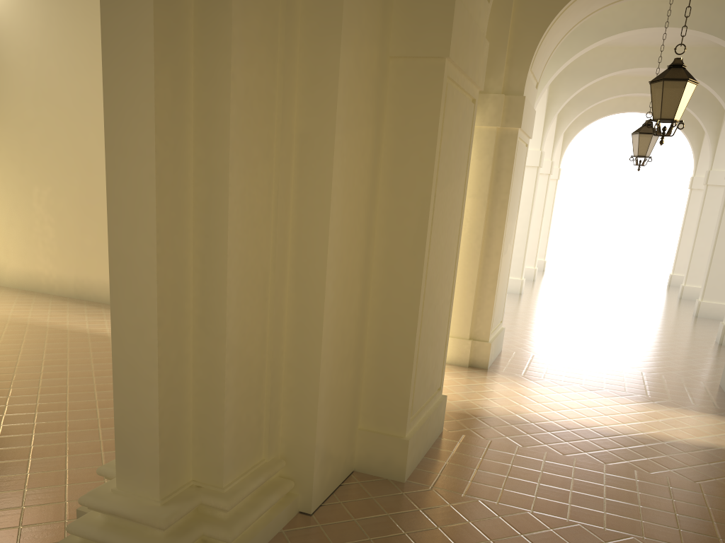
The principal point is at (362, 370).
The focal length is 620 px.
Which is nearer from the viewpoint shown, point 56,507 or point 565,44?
point 56,507

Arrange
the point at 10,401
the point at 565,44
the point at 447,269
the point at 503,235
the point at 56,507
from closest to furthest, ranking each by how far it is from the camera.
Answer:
1. the point at 56,507
2. the point at 447,269
3. the point at 10,401
4. the point at 503,235
5. the point at 565,44

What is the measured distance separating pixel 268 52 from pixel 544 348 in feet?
28.8

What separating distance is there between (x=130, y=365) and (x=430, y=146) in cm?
288

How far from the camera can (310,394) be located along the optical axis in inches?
187

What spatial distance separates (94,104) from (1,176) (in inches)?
111

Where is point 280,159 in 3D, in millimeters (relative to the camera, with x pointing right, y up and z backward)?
(-549, 1418, -4165)

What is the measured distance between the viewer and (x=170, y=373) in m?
3.91

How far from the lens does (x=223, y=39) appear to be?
3.52 meters

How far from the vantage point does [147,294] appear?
12.1 ft

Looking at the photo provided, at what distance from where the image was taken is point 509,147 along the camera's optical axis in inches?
352

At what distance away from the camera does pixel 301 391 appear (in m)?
4.76

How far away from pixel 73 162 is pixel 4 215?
7.24 ft

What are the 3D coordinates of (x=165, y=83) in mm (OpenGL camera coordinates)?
(-1089, 1584, -3423)

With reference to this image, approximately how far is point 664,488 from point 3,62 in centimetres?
1327

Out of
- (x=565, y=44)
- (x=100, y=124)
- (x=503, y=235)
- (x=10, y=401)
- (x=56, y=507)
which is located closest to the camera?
(x=56, y=507)

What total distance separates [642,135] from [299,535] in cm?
1014

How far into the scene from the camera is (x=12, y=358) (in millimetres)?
8366

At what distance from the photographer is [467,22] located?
5.05 m

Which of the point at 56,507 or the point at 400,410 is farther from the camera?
the point at 400,410

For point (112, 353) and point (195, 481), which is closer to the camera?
point (112, 353)

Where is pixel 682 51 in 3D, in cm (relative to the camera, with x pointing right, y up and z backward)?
(797, 796, -1546)

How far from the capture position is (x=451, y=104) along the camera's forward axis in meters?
5.14
